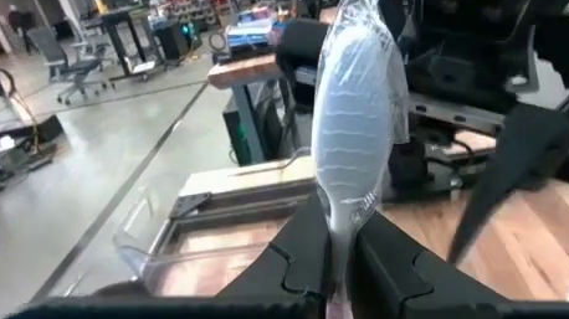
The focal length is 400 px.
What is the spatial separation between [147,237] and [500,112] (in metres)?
0.480

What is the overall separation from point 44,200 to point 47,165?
0.763 m

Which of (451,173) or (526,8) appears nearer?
(526,8)

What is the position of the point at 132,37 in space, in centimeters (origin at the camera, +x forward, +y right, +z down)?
(571.2, -214.3, -172.2)

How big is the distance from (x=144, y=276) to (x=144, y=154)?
3137mm

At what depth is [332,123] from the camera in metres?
0.085

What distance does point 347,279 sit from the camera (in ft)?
0.296

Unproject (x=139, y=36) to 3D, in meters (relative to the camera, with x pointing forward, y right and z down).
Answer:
(5.808, -2.073, -1.769)

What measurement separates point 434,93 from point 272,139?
76.12 inches

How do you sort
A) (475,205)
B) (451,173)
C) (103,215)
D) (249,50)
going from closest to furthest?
(475,205), (451,173), (249,50), (103,215)

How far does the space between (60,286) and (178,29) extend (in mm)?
4371

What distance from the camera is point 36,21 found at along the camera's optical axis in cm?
539.3

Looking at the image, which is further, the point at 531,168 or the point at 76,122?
the point at 76,122

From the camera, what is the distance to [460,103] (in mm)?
199

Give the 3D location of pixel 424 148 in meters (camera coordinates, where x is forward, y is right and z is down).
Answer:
(0.563, 0.199, -0.016)

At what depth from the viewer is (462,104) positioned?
0.198 meters

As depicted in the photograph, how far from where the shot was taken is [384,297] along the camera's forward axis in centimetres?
6.6

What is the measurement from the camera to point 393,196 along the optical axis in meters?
0.576

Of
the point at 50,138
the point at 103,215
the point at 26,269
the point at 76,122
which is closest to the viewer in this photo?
the point at 26,269

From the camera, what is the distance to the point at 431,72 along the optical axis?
19.4 cm

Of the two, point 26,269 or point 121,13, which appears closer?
point 26,269

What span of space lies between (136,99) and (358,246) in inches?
210.74

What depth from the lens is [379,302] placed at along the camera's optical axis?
0.068 m
